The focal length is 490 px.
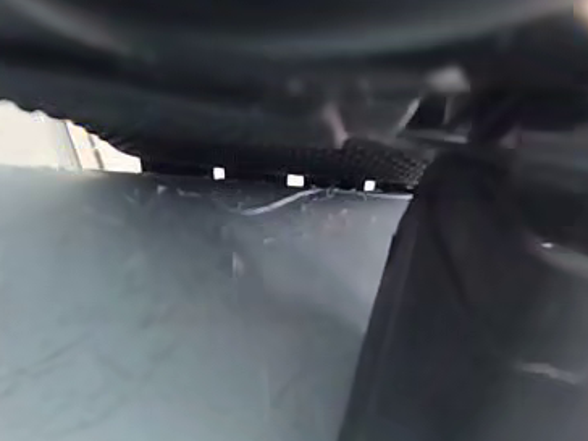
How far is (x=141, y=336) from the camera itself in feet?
0.261

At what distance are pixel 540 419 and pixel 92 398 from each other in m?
0.065

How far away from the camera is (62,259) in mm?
82

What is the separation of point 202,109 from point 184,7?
0.012 metres

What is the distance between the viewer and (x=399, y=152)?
76 millimetres

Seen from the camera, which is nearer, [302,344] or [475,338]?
[475,338]

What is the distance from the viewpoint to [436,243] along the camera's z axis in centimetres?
6.0

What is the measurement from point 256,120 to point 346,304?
36 mm

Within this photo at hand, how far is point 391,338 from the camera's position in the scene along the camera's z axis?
66 mm

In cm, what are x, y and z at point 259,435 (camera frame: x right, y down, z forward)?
(-0.6, 3.5, 7.7)

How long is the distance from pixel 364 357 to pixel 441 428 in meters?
0.016

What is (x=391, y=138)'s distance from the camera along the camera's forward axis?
0.068m

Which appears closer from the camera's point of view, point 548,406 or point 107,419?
point 548,406

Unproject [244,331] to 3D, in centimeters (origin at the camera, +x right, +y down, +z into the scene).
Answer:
(-0.8, 1.9, 8.2)

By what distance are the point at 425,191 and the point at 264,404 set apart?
0.043 metres

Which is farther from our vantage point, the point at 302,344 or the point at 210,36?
the point at 302,344

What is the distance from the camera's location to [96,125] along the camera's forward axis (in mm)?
73

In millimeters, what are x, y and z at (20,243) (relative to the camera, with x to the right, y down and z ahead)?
(-43, 4, 82)

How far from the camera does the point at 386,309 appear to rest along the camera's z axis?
0.068 meters

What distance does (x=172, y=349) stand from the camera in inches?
3.12

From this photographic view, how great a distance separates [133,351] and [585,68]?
73 millimetres
